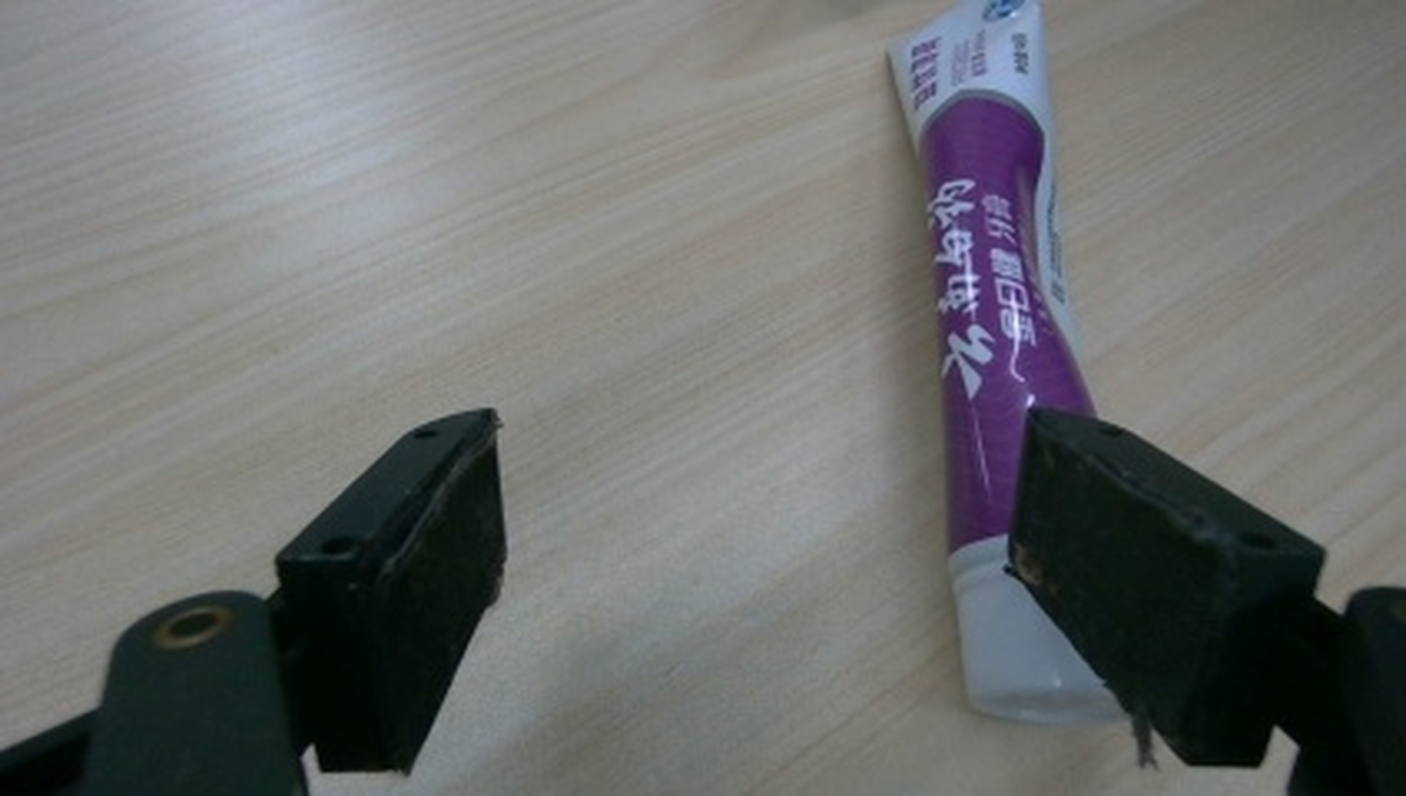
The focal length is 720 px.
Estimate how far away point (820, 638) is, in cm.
12.8
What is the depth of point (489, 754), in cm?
11.7
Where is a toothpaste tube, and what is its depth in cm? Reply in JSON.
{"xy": [969, 64], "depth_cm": 18.1}
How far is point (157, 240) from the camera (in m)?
0.176
